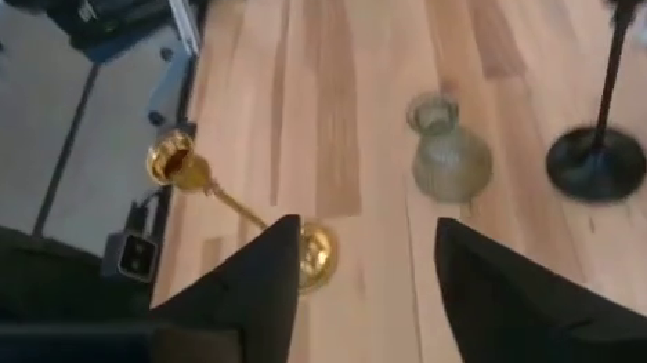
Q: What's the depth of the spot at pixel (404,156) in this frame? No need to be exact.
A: Approximately 0.43 m.
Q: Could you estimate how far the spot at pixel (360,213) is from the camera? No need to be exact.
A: Approximately 0.42 m.
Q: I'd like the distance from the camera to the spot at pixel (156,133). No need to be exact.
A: Approximately 1.91 m.
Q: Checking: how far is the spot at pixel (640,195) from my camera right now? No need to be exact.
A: Approximately 0.33 m.
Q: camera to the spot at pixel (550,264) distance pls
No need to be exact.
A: Approximately 0.34 m.
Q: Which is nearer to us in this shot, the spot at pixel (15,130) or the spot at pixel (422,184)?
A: The spot at pixel (422,184).
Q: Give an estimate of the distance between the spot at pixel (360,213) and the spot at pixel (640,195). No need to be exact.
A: Approximately 0.22 m.
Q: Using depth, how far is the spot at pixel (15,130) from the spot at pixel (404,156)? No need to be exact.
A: Approximately 2.64 m.
